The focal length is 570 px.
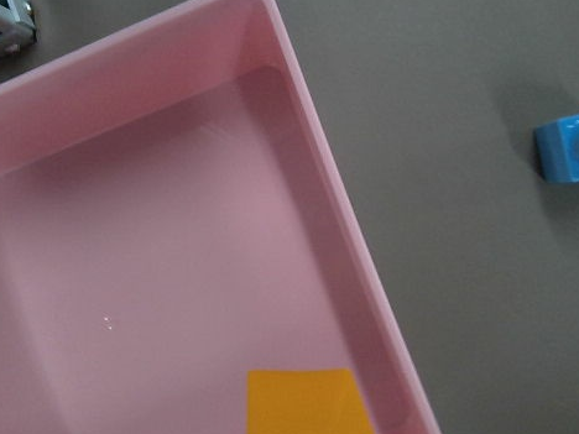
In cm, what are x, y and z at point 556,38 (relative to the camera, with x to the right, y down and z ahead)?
(14.5, -9.7, 31.4)

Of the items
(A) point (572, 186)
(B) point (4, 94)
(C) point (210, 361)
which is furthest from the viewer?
(C) point (210, 361)

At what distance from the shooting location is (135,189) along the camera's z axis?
1.127ft

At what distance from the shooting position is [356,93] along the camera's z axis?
0.327 metres

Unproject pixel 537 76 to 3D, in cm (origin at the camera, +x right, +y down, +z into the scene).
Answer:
(13.5, -7.7, 31.6)

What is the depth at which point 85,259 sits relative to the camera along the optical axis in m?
0.348

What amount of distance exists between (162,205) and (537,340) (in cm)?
22.5

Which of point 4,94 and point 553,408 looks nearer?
point 4,94

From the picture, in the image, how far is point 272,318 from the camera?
1.105 feet

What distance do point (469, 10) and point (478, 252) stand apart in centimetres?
13.5

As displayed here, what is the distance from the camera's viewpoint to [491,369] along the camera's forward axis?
0.325m

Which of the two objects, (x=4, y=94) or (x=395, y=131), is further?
(x=395, y=131)

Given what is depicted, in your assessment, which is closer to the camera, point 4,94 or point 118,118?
point 4,94

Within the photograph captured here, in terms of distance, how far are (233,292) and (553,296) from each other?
0.582 feet

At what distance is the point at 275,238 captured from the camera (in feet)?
1.099

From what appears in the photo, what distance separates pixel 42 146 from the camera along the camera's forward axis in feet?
1.087

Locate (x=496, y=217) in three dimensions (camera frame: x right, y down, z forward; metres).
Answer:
(0.114, 0.000, 0.322)

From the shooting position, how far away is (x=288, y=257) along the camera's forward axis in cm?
33.4

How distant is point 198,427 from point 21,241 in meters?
0.158

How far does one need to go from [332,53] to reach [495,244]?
0.141 m

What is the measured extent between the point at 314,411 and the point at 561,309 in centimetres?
22.7

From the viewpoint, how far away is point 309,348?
33.5cm

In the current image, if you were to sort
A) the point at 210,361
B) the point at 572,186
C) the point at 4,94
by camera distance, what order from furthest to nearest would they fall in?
the point at 210,361 > the point at 572,186 > the point at 4,94
